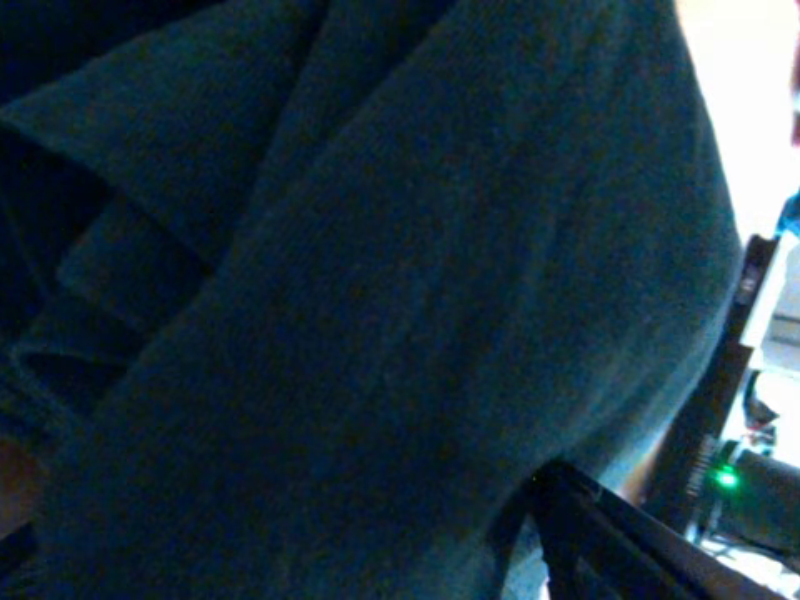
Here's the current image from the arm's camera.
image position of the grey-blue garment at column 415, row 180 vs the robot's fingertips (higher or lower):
higher
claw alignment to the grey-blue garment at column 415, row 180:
right 10 mm, up 56 mm
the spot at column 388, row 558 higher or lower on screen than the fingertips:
lower
